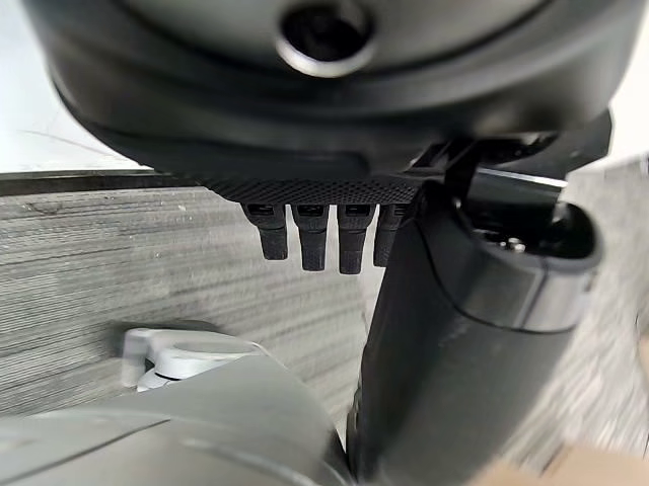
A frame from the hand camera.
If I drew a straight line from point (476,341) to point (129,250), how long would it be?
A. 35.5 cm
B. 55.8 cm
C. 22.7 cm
B.
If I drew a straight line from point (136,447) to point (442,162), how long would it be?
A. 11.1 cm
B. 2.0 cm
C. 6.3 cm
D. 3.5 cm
A.
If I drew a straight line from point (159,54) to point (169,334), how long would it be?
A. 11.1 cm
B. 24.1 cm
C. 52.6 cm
C.
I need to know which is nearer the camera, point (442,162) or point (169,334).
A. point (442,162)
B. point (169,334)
A.
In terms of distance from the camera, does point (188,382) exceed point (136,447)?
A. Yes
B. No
A.
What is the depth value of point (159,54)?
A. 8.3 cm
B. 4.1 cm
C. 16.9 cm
B.
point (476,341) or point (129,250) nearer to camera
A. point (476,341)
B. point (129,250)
A.
